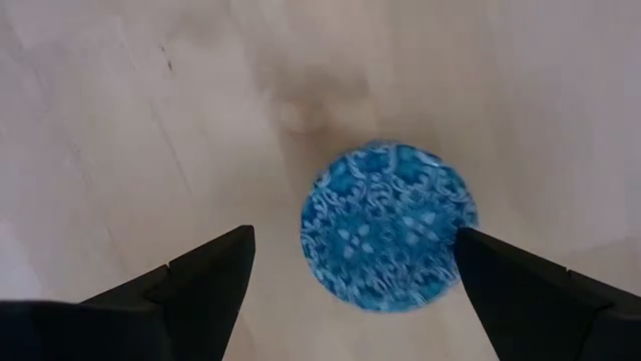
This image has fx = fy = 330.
Prompt: How much more depth does the point at (133, 57) have than the blue disc located at (389, 225)? No need to be exact.
Response: 3 cm

Prompt: Estimate depth: the point at (113, 259). No need to be exact.
Response: 16 cm

Prompt: how far away is the point at (286, 53) from the blue disc located at (389, 225)
No need to be exact.
Response: 9 cm

Prompt: From where this photo was taken, how far away is the point at (288, 280)? No need to be exact.
Response: 16 cm

Prompt: how far away is the point at (260, 336) from the point at (468, 317)
No need to be exact.
Response: 11 cm

Prompt: What's the depth of the point at (357, 212) in this frame? No need to be exact.
Response: 12 cm

